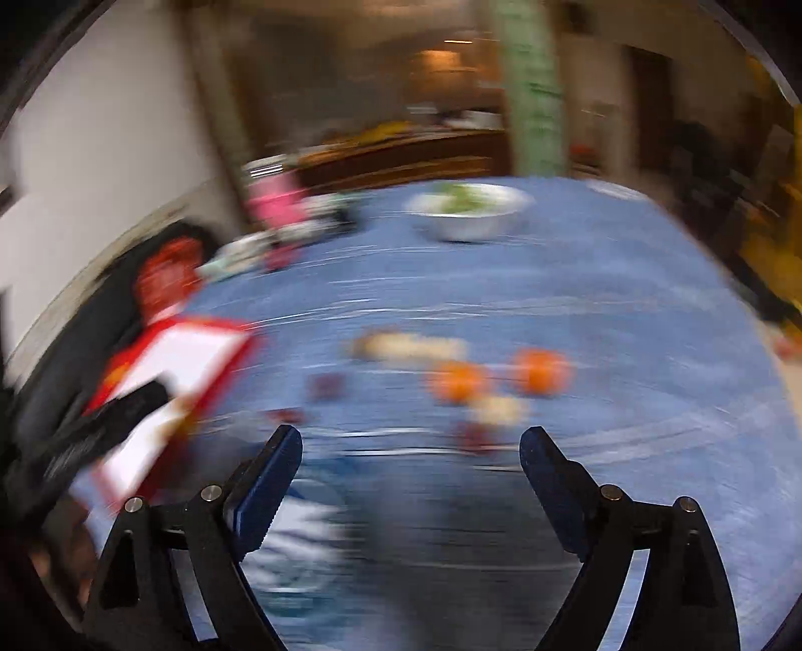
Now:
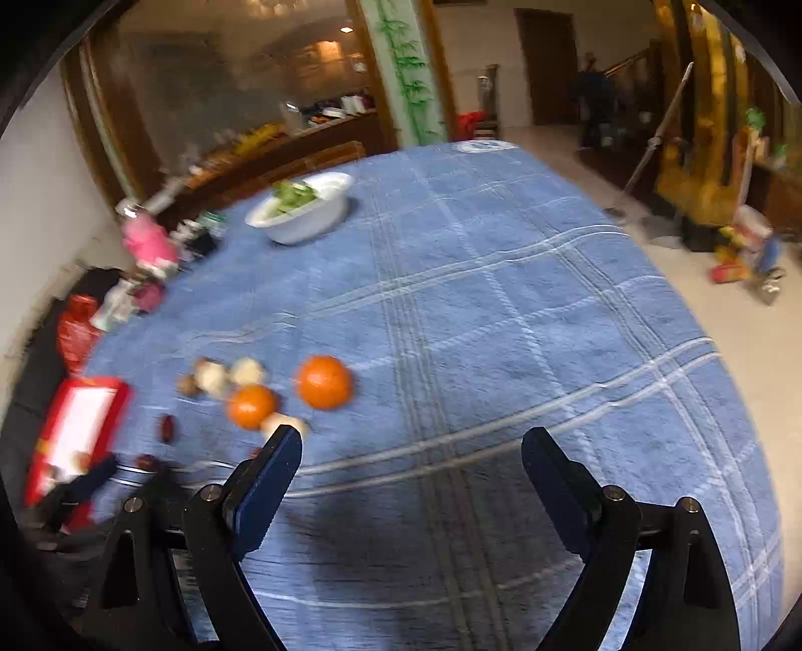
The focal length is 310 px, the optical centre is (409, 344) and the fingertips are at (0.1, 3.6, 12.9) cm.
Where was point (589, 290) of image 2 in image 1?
[721, 340]
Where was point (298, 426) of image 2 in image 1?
[511, 410]
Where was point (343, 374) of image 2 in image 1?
[561, 368]
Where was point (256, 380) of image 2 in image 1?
[457, 359]
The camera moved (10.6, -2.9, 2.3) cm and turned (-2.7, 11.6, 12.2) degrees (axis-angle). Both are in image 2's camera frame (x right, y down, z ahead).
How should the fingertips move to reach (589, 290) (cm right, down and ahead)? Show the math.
In image 1: (721, 340)
Lens distortion: too large to triangulate
Depth by eye ≈ 20.8 cm
Right of the camera ≈ 13.9 cm
Down from the camera ≈ -4.1 cm
From the fingertips = (right, down, depth) - fingertips = (13.9, -4.1, 20.8) - (0.1, 3.6, 12.9) = (13.8, -7.7, 7.9) cm
Between the fingers? no
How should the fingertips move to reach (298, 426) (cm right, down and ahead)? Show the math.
In image 1: (511, 410)
Lens distortion: too large to triangulate
Depth by eye ≈ 17.6 cm
Right of the camera ≈ -6.8 cm
Down from the camera ≈ 5.1 cm
From the fingertips = (right, down, depth) - fingertips = (-6.8, 5.1, 17.6) - (0.1, 3.6, 12.9) = (-6.9, 1.5, 4.7) cm
Between the fingers? no
